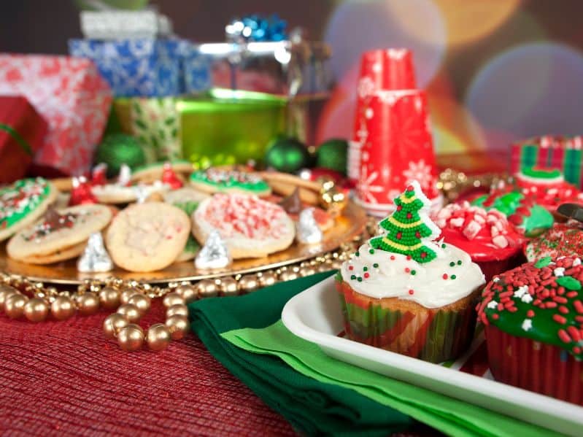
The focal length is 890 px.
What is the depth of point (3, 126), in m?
0.669
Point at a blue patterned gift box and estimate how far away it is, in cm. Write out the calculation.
Location: (147, 65)
Endpoints: (70, 52), (209, 75)
Span in the image = sqrt((209 - 70)^2 + (75 - 52)^2) = 141 px
Physical span ≈ 12.9 cm
Depth = focal length * physical span / span in the image = 890 * 12.9 / 141 = 81.4 cm
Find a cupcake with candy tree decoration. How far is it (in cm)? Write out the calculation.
Location: (411, 287)
Endpoints: (395, 199), (425, 360)
Span in the image = sqrt((425 - 395)^2 + (360 - 199)^2) = 164 px
Physical span ≈ 8.1 cm
Depth = focal length * physical span / span in the image = 890 * 8.1 / 164 = 44.0 cm
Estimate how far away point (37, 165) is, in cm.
72.8
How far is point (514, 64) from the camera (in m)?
1.021
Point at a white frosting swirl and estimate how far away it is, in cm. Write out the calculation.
Location: (423, 280)
Endpoints: (341, 273), (484, 280)
Span in the image = sqrt((484 - 341)^2 + (280 - 273)^2) = 143 px
Physical span ≈ 7.0 cm
Depth = focal length * physical span / span in the image = 890 * 7.0 / 143 = 43.6 cm
